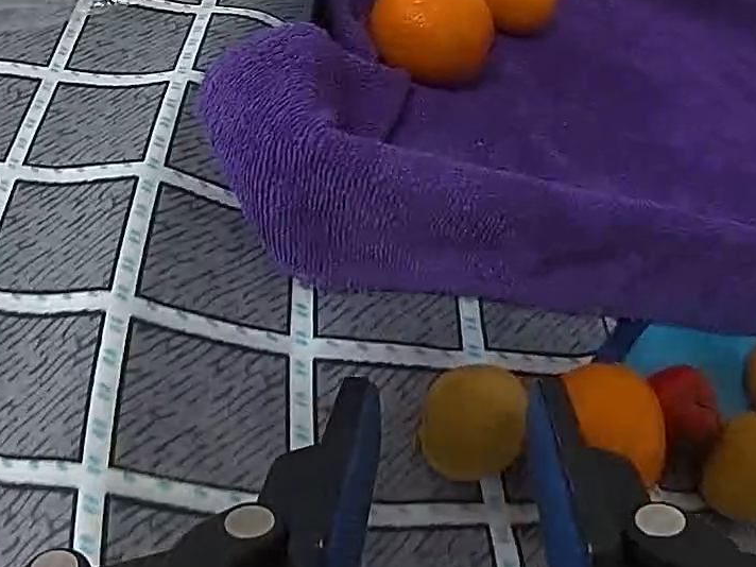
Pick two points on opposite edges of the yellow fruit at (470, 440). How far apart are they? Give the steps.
Real size ≈ 2.5 cm
Edges: (467, 481), (476, 365)
Apparent size = √((476 − 467)² + (481 − 365)²) = 116 px
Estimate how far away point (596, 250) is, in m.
0.156
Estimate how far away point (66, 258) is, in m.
0.135
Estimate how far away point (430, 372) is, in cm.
15.1
